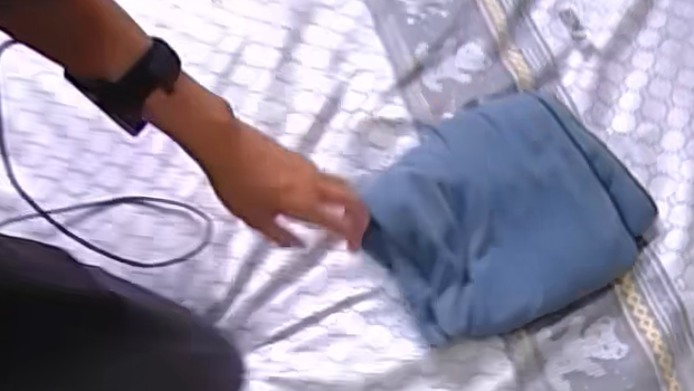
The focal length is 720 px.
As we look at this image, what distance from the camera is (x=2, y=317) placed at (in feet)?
2.186

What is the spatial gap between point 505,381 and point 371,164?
301 millimetres

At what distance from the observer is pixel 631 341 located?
0.776 meters

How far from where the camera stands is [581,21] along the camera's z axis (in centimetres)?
96.7

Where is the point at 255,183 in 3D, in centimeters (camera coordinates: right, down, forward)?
(-7.3, -0.9, 59.7)

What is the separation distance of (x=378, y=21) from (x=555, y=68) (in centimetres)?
24.6

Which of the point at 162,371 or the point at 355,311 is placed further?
the point at 355,311

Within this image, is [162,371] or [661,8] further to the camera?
[661,8]

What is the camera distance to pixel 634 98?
905mm

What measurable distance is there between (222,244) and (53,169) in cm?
23.7

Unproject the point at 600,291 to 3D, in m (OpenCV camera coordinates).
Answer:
(0.291, 0.109, 0.796)

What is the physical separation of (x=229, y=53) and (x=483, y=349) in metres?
0.499

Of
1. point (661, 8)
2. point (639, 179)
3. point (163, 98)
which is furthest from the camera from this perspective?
point (661, 8)

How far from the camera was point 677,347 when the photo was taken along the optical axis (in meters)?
0.767

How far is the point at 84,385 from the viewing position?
70.2 centimetres

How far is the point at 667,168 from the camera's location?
85.9cm

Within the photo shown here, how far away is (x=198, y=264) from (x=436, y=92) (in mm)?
362

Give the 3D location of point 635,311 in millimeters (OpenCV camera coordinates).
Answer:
(329, 131, 787)

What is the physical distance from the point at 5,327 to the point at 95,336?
0.247ft

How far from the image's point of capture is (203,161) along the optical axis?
0.577m

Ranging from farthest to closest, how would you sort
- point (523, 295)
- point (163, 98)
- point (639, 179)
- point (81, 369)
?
1. point (639, 179)
2. point (523, 295)
3. point (81, 369)
4. point (163, 98)

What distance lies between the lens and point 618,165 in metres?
0.836
